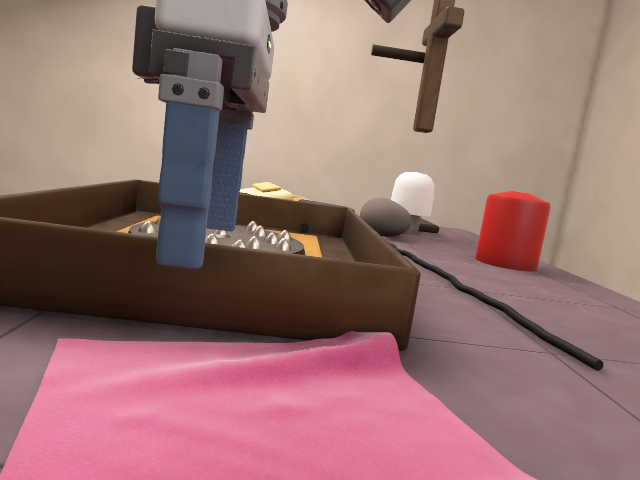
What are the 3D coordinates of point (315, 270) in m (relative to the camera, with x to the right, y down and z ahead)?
(-0.004, 0.024, 0.379)

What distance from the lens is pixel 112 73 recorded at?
95.48 inches

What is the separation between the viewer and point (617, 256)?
2.189m

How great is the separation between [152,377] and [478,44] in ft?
8.628

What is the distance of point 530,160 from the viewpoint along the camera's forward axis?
102.42 inches

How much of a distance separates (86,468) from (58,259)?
208 mm

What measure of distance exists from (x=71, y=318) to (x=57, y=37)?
2543mm

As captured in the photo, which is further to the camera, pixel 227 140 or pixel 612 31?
pixel 612 31

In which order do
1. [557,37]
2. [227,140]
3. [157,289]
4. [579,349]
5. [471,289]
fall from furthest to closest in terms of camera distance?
[557,37]
[471,289]
[579,349]
[157,289]
[227,140]

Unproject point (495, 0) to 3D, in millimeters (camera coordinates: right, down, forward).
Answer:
(904, -1233, 2456)

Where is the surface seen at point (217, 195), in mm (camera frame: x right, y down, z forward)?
(-72, -31, 336)

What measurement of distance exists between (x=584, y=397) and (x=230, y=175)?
0.308 metres

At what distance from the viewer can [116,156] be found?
2.493 meters

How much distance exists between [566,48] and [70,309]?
2.817 metres

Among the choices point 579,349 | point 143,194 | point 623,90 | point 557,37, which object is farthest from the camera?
point 557,37

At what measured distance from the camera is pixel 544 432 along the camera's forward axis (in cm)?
29.5

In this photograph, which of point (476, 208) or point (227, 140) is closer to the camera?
point (227, 140)

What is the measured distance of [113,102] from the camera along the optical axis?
96.40 inches

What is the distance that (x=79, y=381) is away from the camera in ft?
0.909

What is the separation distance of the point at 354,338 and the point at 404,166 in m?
2.287

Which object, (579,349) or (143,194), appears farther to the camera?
(143,194)

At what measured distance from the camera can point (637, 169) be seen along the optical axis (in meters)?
2.132

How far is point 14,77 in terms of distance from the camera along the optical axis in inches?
94.72
